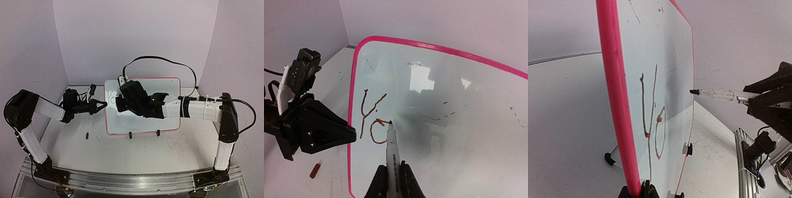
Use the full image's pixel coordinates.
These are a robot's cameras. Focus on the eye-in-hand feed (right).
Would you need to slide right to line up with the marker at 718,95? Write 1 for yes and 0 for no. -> 1
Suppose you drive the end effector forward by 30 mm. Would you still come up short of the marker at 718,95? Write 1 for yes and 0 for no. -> 1
